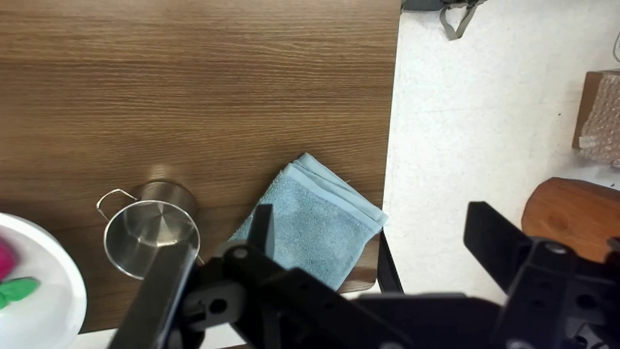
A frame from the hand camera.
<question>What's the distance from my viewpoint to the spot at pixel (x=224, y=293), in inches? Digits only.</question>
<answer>4</answer>
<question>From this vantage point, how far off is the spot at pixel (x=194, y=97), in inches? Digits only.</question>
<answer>17</answer>
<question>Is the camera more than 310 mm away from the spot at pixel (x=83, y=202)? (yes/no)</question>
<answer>Yes</answer>
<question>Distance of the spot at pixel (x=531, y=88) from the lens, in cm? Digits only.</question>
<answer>138</answer>
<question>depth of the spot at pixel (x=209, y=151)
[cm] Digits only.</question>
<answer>45</answer>
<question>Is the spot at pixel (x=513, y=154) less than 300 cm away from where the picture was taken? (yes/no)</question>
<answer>Yes</answer>
